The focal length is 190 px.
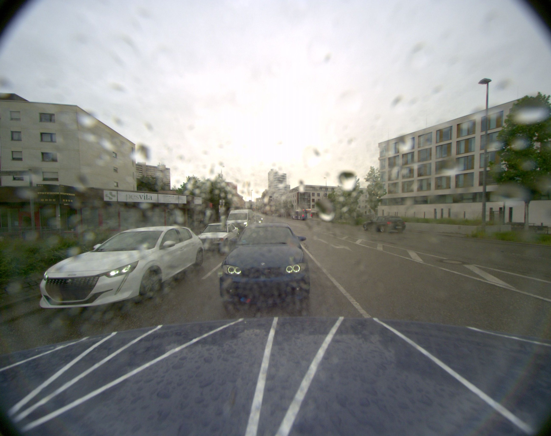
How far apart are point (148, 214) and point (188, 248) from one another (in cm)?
1585

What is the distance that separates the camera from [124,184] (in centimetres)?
3858

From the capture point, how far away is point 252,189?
64947 mm

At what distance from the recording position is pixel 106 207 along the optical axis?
15831 millimetres

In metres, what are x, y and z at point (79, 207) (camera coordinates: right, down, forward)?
(-15.46, -0.99, 15.20)

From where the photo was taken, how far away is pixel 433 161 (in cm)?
4131

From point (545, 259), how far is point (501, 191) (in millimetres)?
6744

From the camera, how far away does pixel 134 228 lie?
687 inches

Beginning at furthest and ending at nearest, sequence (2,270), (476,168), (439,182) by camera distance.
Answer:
1. (439,182)
2. (476,168)
3. (2,270)

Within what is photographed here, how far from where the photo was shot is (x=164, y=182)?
74.1 metres

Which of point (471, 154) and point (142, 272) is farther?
point (471, 154)

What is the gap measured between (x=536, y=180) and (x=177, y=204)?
83.5 ft

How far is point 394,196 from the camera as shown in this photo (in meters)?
48.4

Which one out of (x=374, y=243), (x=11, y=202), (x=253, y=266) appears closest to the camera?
(x=253, y=266)

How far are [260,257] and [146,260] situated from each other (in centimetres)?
242

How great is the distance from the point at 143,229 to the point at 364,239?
750 inches

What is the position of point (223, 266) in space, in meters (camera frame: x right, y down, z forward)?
(-1.03, 0.91, 3.80)

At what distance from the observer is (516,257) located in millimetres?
7346

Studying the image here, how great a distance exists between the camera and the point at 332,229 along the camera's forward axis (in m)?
21.8

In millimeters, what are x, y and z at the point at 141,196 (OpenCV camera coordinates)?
(-11722, -2056, 16767)

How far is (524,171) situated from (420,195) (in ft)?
122

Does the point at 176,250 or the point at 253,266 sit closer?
the point at 253,266

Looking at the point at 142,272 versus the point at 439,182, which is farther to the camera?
the point at 439,182
